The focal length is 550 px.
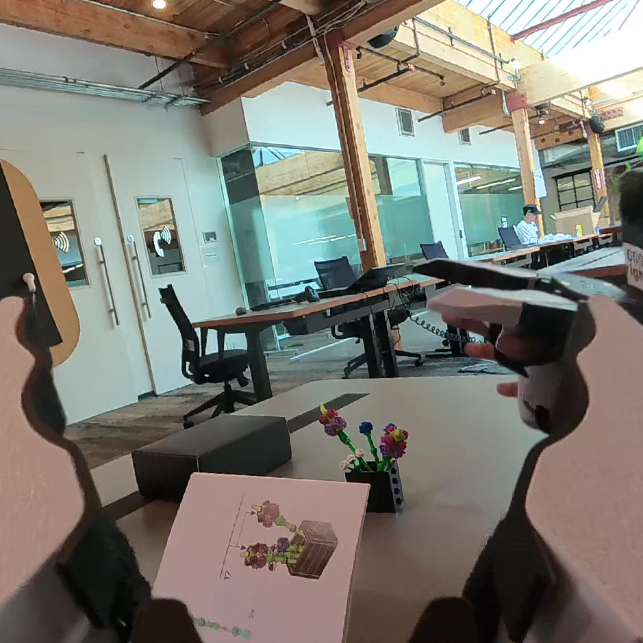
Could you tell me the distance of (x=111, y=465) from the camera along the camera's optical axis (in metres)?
0.67

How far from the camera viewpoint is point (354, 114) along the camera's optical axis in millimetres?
4947

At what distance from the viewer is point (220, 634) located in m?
0.26

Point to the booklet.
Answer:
(265, 565)

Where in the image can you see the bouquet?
[376, 459]

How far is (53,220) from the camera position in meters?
4.76

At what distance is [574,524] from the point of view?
6.9cm

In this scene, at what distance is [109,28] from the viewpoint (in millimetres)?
4641

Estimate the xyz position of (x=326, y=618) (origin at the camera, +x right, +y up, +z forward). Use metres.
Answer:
(0.002, -0.130, 0.241)

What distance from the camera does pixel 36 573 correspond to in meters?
0.06

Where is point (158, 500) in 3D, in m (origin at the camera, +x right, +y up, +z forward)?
(-0.158, -0.173, 0.526)

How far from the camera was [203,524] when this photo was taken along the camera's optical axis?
0.30 metres
